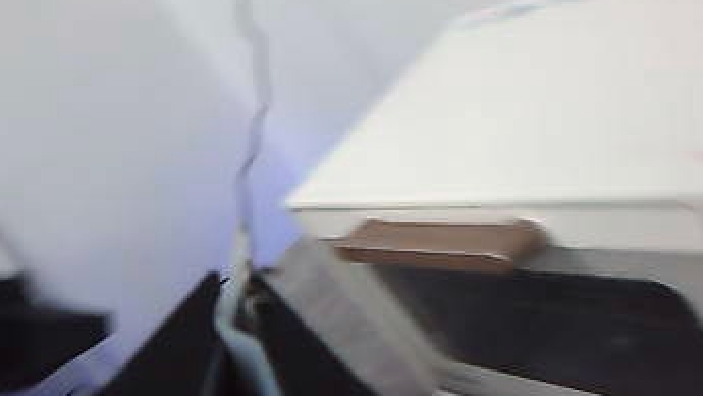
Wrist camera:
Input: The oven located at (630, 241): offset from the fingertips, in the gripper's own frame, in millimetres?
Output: 152 mm to the right, 101 mm down, 198 mm forward
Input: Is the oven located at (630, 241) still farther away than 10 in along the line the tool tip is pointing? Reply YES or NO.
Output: NO
